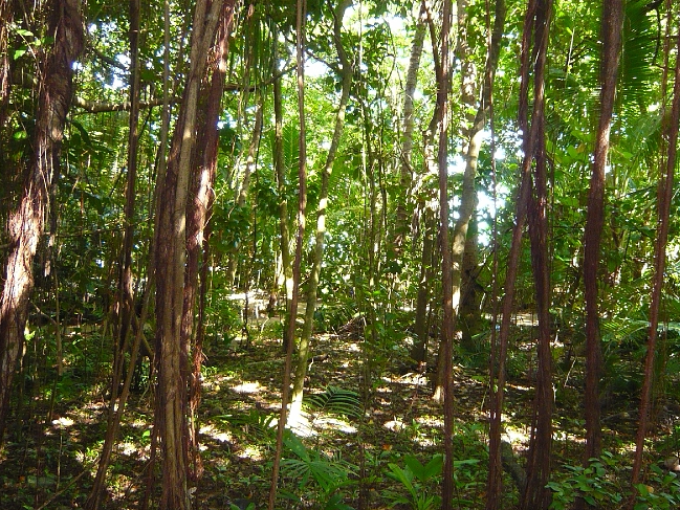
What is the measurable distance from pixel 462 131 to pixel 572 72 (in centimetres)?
189

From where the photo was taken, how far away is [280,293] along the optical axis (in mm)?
8996

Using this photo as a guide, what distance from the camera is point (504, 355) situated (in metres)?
3.07

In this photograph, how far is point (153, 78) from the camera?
4351 millimetres

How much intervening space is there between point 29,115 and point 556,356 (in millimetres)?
4248

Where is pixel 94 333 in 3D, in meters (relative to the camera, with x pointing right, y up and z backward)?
(-2.64, -0.85, -7.02)

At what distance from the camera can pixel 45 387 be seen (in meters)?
5.21

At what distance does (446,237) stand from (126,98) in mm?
3258

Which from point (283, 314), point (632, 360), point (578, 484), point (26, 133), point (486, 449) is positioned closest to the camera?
point (578, 484)

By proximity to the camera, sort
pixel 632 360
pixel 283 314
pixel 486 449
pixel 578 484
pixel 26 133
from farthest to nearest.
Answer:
1. pixel 283 314
2. pixel 632 360
3. pixel 486 449
4. pixel 26 133
5. pixel 578 484

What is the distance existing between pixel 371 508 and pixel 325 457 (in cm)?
56

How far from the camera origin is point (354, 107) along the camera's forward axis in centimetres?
582

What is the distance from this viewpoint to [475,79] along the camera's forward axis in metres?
7.22

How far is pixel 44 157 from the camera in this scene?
10.1 feet

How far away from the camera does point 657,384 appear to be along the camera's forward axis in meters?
4.54

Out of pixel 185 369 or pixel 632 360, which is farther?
pixel 632 360

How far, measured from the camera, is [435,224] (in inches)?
253

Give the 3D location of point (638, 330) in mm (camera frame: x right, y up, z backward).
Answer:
(2263, -572, -4872)

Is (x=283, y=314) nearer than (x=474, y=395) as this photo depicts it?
No

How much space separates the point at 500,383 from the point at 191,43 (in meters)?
2.07

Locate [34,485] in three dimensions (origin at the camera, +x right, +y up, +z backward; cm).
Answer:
(-183, -138, -390)

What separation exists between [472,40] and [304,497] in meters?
4.55
